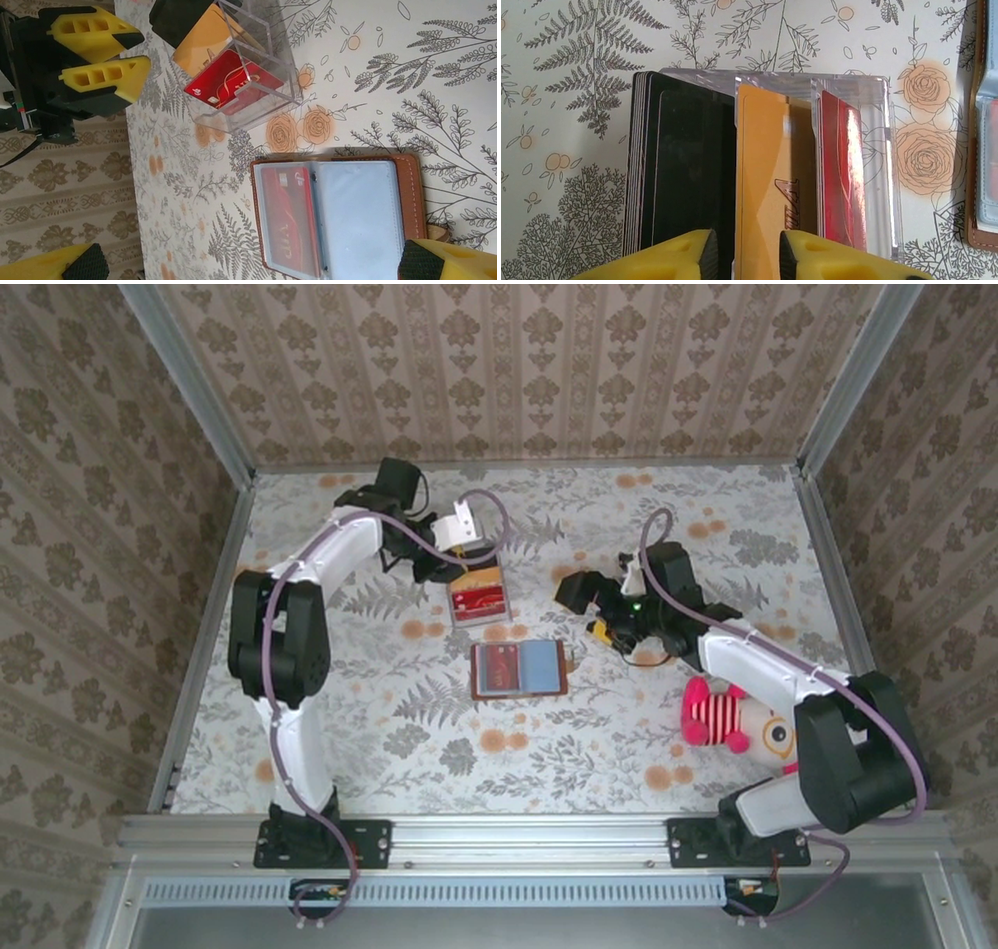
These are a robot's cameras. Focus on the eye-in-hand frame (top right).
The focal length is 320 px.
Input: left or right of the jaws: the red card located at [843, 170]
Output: Relative to the end effector, the red card located at [843, 170] falls on the right.
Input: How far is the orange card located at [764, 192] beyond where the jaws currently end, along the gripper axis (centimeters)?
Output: Ignoring sideways offset, the orange card located at [764, 192] is ahead of the fingertips along the tool axis by 4.2 centimeters.
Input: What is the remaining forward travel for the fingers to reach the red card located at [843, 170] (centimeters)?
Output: Only counting the approach direction, the red card located at [843, 170] is forward of the fingertip plane by 5.7 centimeters.
